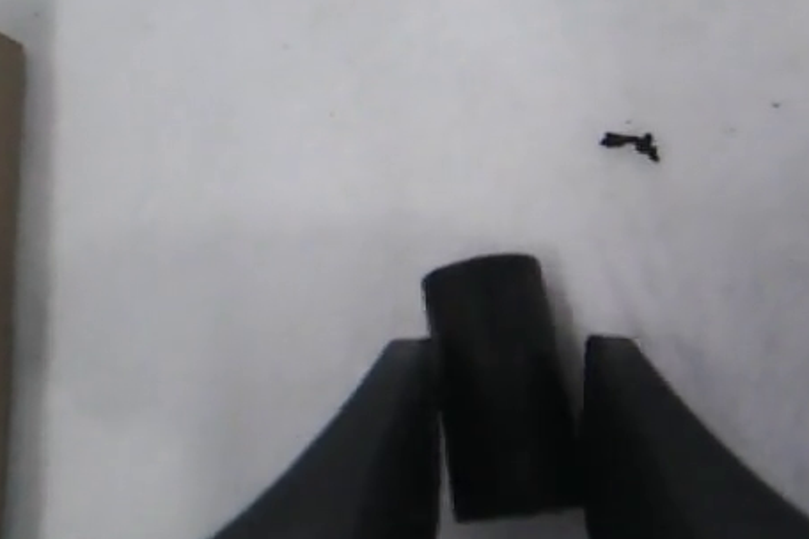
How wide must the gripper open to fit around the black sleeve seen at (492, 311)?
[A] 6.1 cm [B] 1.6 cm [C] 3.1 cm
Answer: B
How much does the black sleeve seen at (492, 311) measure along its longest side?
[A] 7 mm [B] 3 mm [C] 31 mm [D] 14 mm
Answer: C
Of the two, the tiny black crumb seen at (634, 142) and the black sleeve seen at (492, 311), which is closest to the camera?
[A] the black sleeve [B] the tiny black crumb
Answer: A
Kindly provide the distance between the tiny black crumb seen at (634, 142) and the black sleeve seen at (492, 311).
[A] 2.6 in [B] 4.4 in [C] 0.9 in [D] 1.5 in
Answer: D
